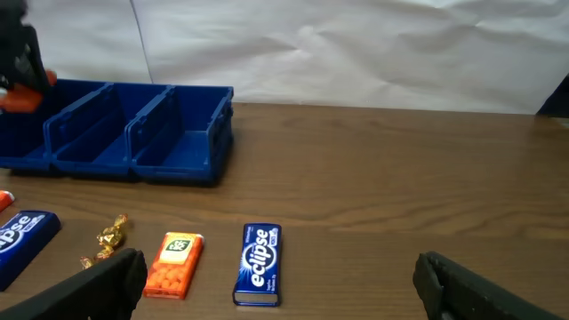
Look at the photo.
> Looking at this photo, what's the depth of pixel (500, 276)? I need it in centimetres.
28.2 centimetres.
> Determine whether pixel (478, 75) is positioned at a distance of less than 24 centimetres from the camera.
No.
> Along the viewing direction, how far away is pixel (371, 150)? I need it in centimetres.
46.8 centimetres.
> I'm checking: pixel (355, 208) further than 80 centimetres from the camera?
No.
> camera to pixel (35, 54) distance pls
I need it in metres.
0.340 metres.
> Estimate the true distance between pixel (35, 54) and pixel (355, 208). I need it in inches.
16.6 inches.
